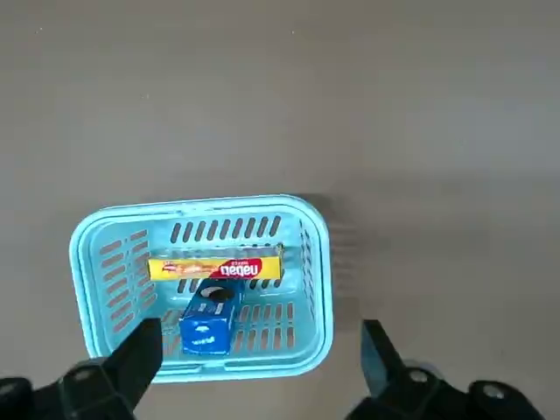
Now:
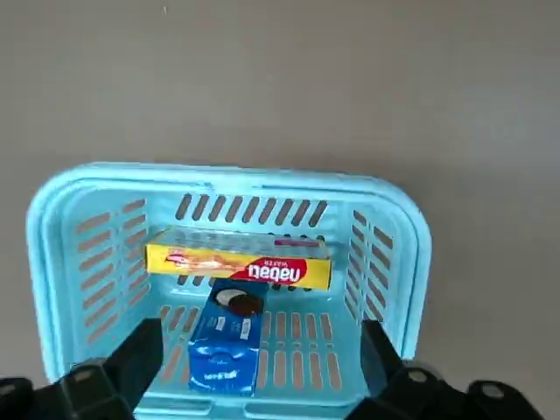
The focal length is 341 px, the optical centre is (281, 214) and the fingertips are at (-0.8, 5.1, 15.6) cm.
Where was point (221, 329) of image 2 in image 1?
[202, 310]
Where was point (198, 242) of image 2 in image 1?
[187, 257]
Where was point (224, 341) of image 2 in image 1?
[204, 316]
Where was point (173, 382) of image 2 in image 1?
[174, 356]
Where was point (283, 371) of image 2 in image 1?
[253, 341]
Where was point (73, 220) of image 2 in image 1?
[97, 246]
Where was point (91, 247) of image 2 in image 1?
[110, 264]
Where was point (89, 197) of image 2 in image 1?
[106, 230]
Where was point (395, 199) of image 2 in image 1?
[298, 206]
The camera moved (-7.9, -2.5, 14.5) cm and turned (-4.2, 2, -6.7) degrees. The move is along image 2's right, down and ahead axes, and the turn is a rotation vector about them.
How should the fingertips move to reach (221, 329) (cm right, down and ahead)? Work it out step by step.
In image 1: (202, 310)
Lens distortion: small
Corrected for the turn = (202, 310) rotated by (4.2, -2, 6.7) degrees = (182, 274)
Disparity in y = 274 - 329 = -55 px
Pixels from centre = 274 - 214 = 60 px
Depth = (focal length * move down - pixels from centre * move ahead) / disparity = (341 * (-2.5) - 60 * 14.5) / (-55) = (-852.5 - 870) / (-55) = -1722.5 / (-55) = 31.3 cm
Right of the camera = (x - centre x) * depth / focal length = (221 - 281) * 31.3 / 341 = -5.5 cm
Down from the camera = (y - centre y) * depth / focal length = (329 - 214) * 31.3 / 341 = 10.6 cm
From the fingertips = (right, down, depth) - fingertips = (-5.5, 10.6, 31.3) - (-0.8, 5.1, 15.6) = (-4.7, 5.5, 15.7) cm
Between the fingers? no
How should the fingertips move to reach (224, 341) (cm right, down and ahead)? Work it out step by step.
In image 1: (204, 316)
Lens distortion: small
Corrected for the turn = (204, 316) rotated by (4.2, -2, 6.7) degrees = (183, 280)
Disparity in y = 280 - 341 = -61 px
Pixels from centre = 280 - 214 = 66 px
Depth = (focal length * move down - pixels from centre * move ahead) / disparity = (341 * (-2.5) - 66 * 14.5) / (-61) = (-852.5 - 957) / (-61) = -1809.5 / (-61) = 29.7 cm
Right of the camera = (x - centre x) * depth / focal length = (224 - 281) * 29.7 / 341 = -5.0 cm
Down from the camera = (y - centre y) * depth / focal length = (341 - 214) * 29.7 / 341 = 11.1 cm
From the fingertips = (right, down, depth) - fingertips = (-5.0, 11.1, 29.7) - (-0.8, 5.1, 15.6) = (-4.2, 6.0, 14.1) cm
Between the fingers? no
